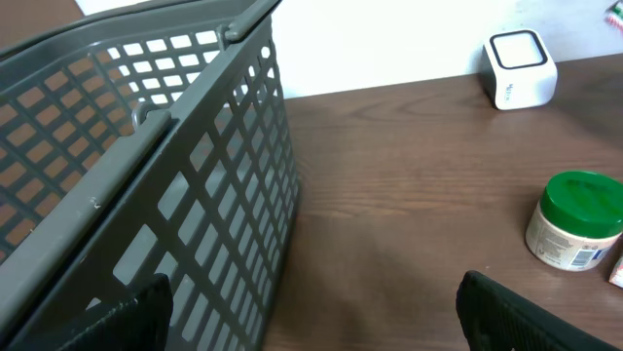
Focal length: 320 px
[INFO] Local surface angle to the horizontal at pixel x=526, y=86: 84 degrees
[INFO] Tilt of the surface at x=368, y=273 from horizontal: 0 degrees
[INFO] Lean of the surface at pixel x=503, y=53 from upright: 72 degrees
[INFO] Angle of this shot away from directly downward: 47 degrees
